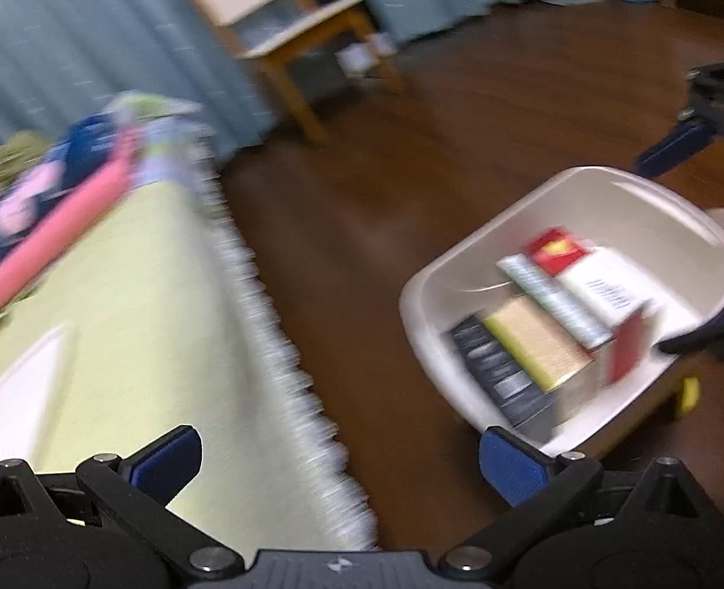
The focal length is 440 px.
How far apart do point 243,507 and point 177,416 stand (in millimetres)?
83

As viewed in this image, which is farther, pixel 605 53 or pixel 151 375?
pixel 605 53

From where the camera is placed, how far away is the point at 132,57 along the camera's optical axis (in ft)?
4.723

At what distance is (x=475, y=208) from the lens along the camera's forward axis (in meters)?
0.920

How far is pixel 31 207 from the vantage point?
2.378 ft

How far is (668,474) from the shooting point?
0.074 m

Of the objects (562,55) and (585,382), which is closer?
(585,382)

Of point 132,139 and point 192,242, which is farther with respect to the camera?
point 132,139

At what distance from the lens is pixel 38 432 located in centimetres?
31.0

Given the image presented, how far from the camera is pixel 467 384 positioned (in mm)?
367

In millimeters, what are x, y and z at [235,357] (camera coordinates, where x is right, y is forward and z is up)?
(-137, 456, -67)

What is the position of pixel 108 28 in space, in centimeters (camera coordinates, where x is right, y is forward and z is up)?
(-101.8, 133.1, 112.8)

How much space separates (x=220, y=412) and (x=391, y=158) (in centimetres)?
103.9

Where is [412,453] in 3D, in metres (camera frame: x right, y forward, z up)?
(0.078, 0.627, -0.238)

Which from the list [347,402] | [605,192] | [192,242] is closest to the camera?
[605,192]

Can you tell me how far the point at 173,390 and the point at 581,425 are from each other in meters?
0.375

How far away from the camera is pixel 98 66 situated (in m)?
1.398

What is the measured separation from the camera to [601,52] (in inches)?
45.29

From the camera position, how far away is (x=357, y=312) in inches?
34.78

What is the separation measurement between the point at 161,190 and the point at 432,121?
856 millimetres

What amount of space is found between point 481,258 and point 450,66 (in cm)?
138.1

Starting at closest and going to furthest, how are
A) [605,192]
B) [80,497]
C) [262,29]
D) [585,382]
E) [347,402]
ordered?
[80,497], [585,382], [605,192], [347,402], [262,29]

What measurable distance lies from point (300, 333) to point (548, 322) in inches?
24.48
